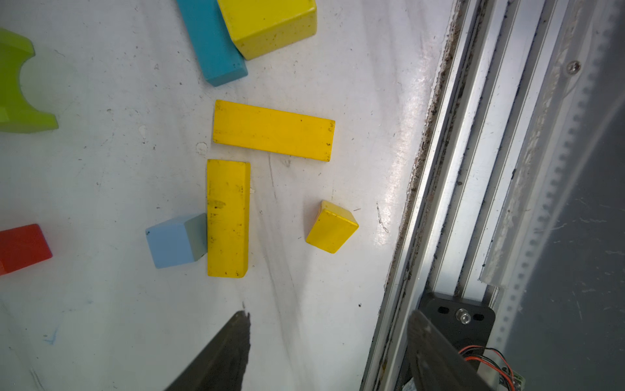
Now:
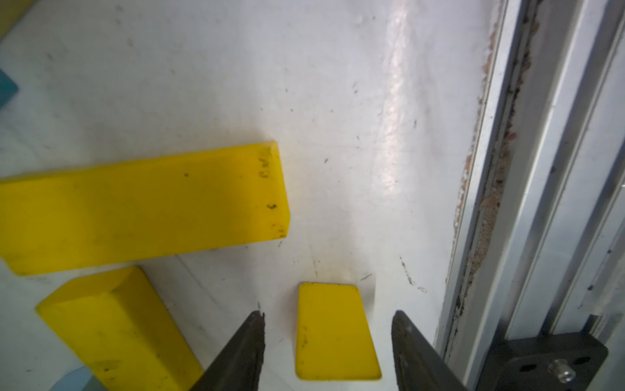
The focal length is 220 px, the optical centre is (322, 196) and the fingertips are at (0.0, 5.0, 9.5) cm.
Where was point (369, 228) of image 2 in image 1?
[364, 180]
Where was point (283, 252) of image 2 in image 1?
[319, 179]
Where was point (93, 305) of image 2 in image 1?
[234, 165]
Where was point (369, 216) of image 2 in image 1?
[365, 173]
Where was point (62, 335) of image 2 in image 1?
[210, 178]
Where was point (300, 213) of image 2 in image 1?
[334, 160]
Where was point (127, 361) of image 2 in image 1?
[228, 205]
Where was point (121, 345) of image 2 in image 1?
[231, 194]
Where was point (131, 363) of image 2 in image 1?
[229, 208]
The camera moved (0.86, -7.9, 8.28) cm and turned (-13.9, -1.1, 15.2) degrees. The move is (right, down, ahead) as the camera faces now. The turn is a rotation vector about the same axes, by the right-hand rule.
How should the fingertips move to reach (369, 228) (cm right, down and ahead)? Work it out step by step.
Match in image 1: (364, 180)
Lens distortion: small
Without the rotation = (364, 180) rotated by (13.9, 1.1, -15.2) degrees = (357, 113)
Shift in y = 113 − 228 = -115 px
Pixels from centre = 113 − 196 = -83 px
Depth = (focal length × move down − pixels from centre × move ahead) ÷ shift = (220 × (-7.9) − (-83) × 8.28) ÷ (-115) = (-1738 − (-687.24)) ÷ (-115) = -1050.76 ÷ (-115) = 9.1 cm
Right of the camera = (x − centre x) × depth ÷ focal length = (369 − 322) × 9.1 ÷ 220 = 1.9 cm
Down from the camera = (y − centre y) × depth ÷ focal length = (228 − 196) × 9.1 ÷ 220 = 1.3 cm
From the fingertips = (right, down, depth) − fingertips = (1.9, 1.3, 9.1) − (0.0, 5.0, 9.5) = (1.9, -3.7, -0.4) cm
Between the fingers? no
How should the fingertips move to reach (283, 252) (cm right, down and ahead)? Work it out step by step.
Match in image 1: (319, 179)
Lens distortion: small
Without the rotation = (319, 179) rotated by (13.9, 1.1, -15.2) degrees = (311, 125)
Shift in y = 125 − 252 = -127 px
Pixels from centre = 125 − 196 = -71 px
Depth = (focal length × move down − pixels from centre × move ahead) ÷ shift = (220 × (-7.9) − (-71) × 8.28) ÷ (-127) = (-1738 − (-587.88)) ÷ (-127) = -1150.12 ÷ (-127) = 9.1 cm
Right of the camera = (x − centre x) × depth ÷ focal length = (283 − 322) × 9.1 ÷ 220 = -1.6 cm
Down from the camera = (y − centre y) × depth ÷ focal length = (252 − 196) × 9.1 ÷ 220 = 2.3 cm
From the fingertips = (right, down, depth) − fingertips = (-1.6, 2.3, 9.1) − (0.0, 5.0, 9.5) = (-1.6, -2.7, -0.4) cm
Between the fingers? no
